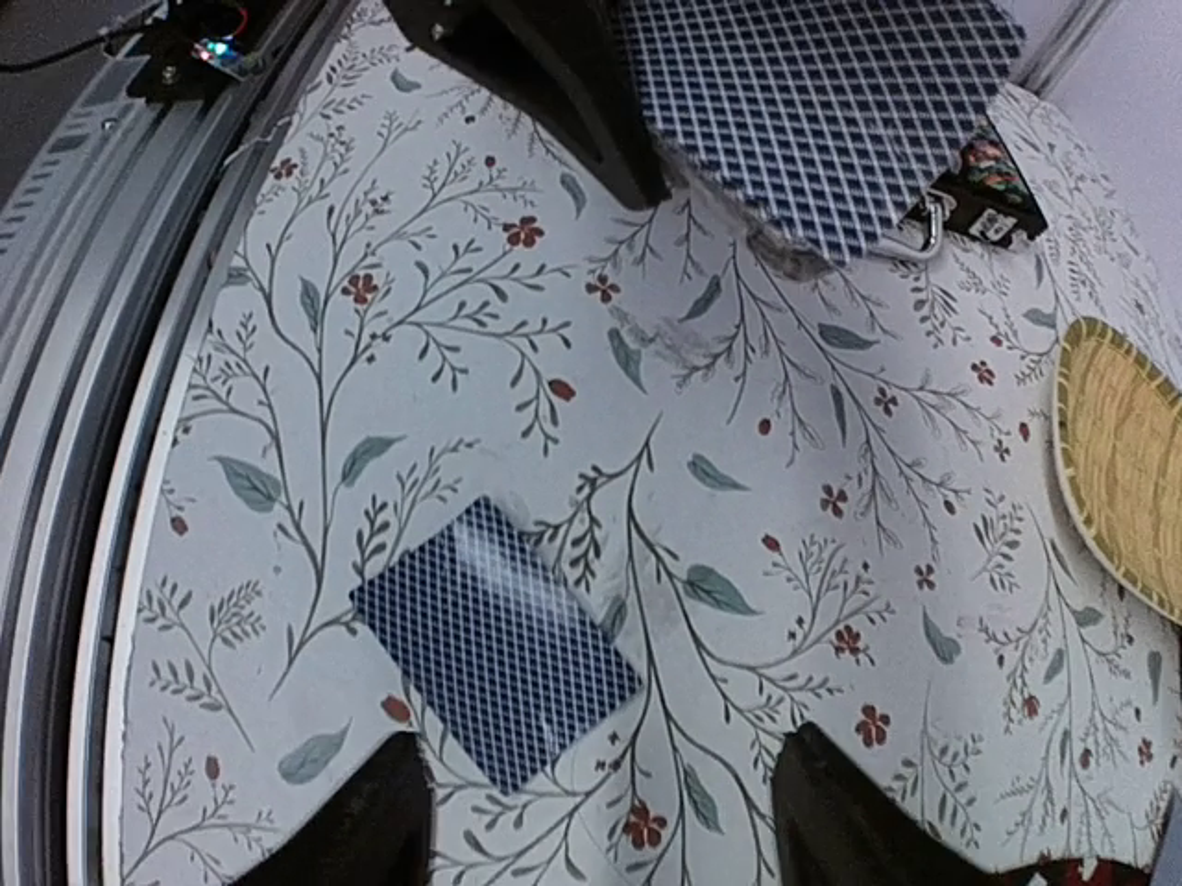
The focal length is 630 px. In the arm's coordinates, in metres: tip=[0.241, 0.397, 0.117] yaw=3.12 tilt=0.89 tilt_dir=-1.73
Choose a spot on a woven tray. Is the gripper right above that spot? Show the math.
Woven tray: pixel (1118, 407)
Spot straight below the gripper: (546, 738)
Offset right in the image ≈ 0.339 m
Offset up in the image ≈ 0.143 m
Image right, in the arm's axes = (cos(yaw), sin(yaw)) = (cos(3.12), sin(3.12)) = (-1.000, 0.022)
Image up, in the arm's axes = (-sin(yaw), cos(yaw)) = (-0.022, -1.000)
Move = offset right × image right + offset up × image up = 0.339 × (-1.000, 0.022) + 0.143 × (-0.022, -1.000) = (-0.342, -0.136) m
Target = tip + move = (0.241, 0.397) + (-0.342, -0.136) = (-0.101, 0.261) m
Distance to move = √((-0.342)² + (-0.136)²) = 0.368 m
Lined up (within 0.02 m)? 0.368 ≥ 0.02, so no
